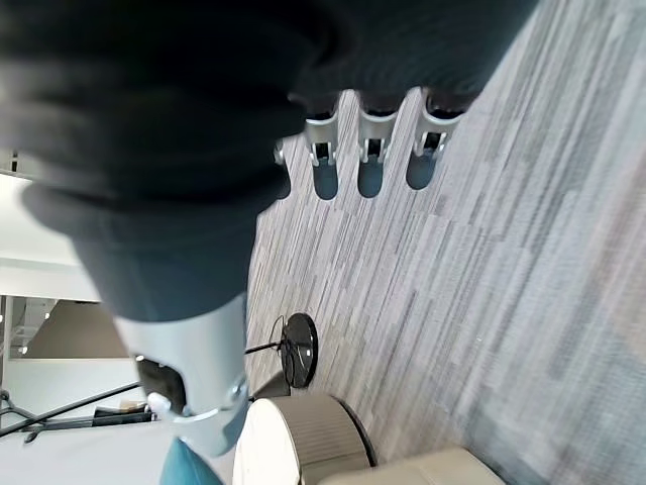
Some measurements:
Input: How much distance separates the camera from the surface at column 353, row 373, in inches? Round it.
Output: 41
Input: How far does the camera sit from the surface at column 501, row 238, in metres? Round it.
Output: 0.68
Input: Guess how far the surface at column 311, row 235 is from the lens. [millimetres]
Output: 1491
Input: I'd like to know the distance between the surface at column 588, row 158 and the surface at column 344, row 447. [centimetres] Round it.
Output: 86
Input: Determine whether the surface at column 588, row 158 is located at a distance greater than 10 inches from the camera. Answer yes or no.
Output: yes
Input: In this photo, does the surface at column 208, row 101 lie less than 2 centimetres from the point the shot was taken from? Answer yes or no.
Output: no
